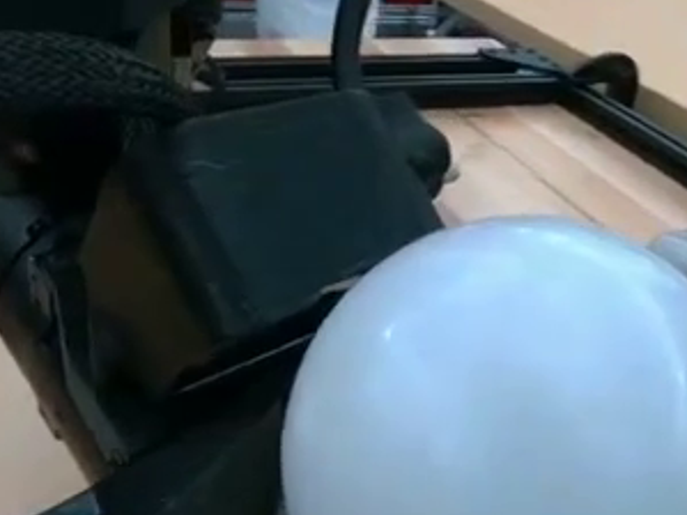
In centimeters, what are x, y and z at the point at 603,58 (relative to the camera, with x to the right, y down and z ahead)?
(21.2, -16.2, 59.0)

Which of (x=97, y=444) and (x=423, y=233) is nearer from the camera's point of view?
(x=423, y=233)

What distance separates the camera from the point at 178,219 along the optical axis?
111mm

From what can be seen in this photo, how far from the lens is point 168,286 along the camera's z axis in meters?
0.113

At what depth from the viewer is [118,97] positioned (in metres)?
0.124

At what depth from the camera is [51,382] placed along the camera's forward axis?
15.8cm

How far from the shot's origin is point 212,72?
51.1 cm

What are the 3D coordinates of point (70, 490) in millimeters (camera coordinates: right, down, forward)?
(-85, 74, 240)

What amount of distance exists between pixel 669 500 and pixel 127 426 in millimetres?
98

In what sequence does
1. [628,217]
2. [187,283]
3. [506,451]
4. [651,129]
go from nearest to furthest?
[506,451] → [187,283] → [628,217] → [651,129]

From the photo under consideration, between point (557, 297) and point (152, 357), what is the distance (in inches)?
2.80

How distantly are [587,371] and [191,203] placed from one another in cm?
6.3

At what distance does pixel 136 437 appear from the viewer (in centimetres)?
13.6

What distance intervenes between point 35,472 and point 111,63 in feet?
0.555

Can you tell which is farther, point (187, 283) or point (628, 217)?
point (628, 217)

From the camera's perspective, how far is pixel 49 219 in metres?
0.165

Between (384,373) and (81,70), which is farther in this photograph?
(81,70)

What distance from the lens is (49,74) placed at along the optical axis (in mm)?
120

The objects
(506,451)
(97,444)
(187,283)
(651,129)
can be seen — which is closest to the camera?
(506,451)

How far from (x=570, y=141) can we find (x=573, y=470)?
1.598 feet

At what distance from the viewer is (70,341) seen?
0.153 m

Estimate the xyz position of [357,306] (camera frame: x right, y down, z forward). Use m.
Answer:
(0.002, 0.006, 0.089)
